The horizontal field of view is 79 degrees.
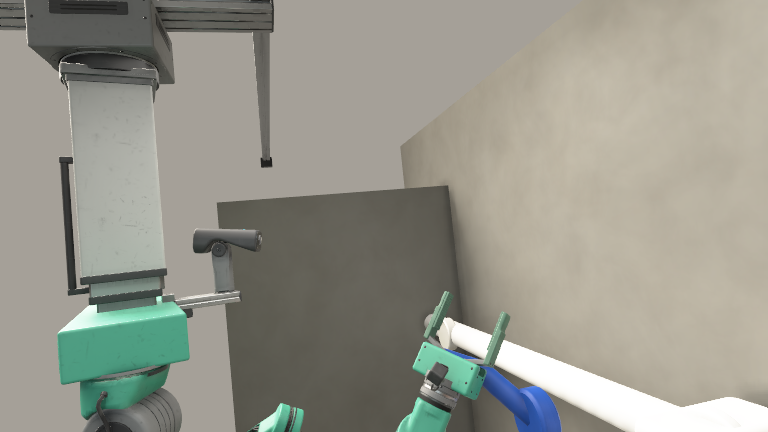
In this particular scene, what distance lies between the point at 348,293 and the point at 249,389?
493mm

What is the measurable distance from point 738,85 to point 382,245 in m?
1.284

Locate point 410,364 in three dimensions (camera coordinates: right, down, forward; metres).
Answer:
(0.104, 0.585, 1.832)

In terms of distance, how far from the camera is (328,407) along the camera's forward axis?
68.72 inches

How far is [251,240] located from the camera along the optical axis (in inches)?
41.98

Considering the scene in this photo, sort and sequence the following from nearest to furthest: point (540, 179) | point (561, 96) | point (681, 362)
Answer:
point (681, 362) → point (561, 96) → point (540, 179)

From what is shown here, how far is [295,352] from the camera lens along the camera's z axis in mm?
1731

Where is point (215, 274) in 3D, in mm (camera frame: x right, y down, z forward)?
(-390, 135, 1077)

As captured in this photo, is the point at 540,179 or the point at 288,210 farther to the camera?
the point at 288,210

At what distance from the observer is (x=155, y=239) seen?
967 millimetres

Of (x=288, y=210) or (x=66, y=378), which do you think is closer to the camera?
(x=66, y=378)

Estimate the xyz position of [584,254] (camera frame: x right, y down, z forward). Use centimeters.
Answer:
(48.6, 9.3, 112.8)

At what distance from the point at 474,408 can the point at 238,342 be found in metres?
0.958

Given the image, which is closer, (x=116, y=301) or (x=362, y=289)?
(x=116, y=301)

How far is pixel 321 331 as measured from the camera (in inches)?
69.27

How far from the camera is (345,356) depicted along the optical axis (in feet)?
5.821

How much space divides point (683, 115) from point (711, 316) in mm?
358

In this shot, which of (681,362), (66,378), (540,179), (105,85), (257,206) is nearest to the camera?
(66,378)

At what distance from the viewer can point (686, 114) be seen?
827 millimetres

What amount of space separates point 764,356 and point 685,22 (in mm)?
570

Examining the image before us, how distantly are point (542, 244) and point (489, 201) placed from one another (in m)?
0.324

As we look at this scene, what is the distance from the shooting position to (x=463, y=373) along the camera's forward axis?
29.94 inches

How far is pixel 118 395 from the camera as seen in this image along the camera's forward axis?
71.7 centimetres
